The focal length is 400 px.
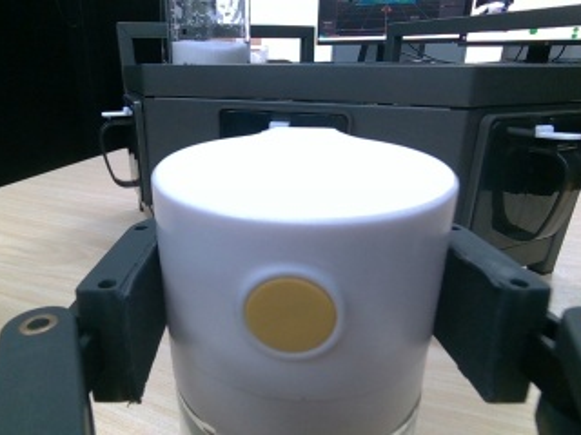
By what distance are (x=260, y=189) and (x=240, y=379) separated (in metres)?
0.035

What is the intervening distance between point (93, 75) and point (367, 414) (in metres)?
1.640

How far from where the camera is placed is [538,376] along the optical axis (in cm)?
7.2

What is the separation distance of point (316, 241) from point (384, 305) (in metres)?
0.018

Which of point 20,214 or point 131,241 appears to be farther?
point 20,214

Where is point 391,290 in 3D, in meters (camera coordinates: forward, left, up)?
(0.068, -0.017, -0.012)

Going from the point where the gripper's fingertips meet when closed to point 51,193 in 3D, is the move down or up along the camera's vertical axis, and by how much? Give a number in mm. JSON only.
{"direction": "up", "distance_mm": 33}

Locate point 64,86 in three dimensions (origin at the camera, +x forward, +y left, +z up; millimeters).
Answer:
(1501, 903, 527)

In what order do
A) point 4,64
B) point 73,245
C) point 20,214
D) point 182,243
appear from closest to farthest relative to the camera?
point 182,243 < point 73,245 < point 20,214 < point 4,64

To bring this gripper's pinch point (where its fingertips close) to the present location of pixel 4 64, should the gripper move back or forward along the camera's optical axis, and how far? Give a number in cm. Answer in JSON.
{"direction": "forward", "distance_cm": 116.6}

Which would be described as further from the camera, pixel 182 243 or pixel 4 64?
pixel 4 64

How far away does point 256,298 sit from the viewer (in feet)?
0.209

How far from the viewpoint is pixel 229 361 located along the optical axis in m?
0.070

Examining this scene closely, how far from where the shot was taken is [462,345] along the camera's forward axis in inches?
3.25

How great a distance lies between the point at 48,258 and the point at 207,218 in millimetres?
275

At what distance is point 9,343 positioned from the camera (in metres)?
0.057

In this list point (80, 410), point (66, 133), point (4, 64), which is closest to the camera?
point (80, 410)

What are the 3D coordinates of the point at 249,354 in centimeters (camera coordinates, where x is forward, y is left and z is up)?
(6.8, 0.7, -2.4)

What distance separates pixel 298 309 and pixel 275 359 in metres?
0.011

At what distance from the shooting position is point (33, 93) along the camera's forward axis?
4.550ft

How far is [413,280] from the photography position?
7.1cm

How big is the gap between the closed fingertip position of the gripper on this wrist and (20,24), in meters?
1.692

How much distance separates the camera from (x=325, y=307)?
64 mm

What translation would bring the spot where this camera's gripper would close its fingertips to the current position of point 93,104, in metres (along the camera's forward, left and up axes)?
(1.327, 0.748, 0.439)

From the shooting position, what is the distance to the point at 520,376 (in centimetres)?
7.6

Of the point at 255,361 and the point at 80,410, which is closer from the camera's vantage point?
the point at 80,410
